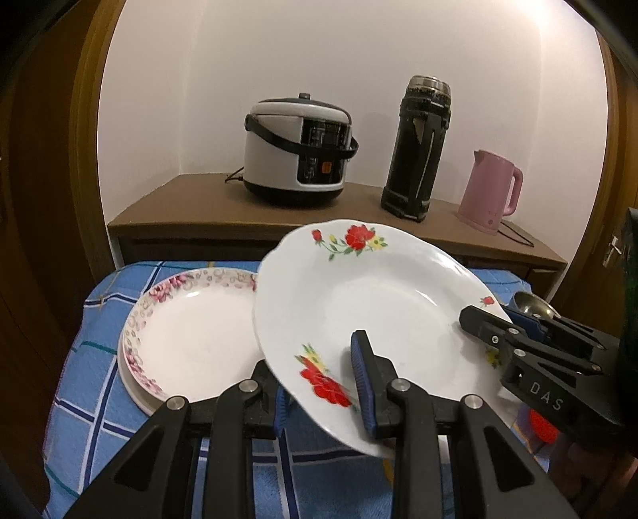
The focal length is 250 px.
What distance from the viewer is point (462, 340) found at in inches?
5.78

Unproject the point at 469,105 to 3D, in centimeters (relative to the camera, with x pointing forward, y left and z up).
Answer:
(63.1, -55.9, 63.4)

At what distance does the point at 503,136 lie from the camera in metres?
0.710

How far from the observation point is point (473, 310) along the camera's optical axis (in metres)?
0.144

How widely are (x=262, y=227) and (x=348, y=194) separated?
31.6 cm

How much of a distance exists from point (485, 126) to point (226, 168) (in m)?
0.989

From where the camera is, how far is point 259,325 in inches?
3.66

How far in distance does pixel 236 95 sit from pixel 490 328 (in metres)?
0.766

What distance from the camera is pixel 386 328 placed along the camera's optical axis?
0.148 meters

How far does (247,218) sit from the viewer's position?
37.3 centimetres

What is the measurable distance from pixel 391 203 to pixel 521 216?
36.47 inches

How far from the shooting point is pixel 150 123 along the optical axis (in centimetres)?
35.8

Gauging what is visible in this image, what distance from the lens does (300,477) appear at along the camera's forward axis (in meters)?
0.125

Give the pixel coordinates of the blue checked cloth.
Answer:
(95, 319)

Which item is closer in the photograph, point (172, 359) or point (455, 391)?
point (455, 391)

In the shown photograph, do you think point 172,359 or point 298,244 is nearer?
point 298,244

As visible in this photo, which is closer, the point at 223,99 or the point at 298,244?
the point at 298,244

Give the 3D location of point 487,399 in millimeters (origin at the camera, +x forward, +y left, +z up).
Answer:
(103, -97, -73)

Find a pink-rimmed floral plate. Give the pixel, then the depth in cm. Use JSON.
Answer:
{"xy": [191, 331], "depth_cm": 21.9}
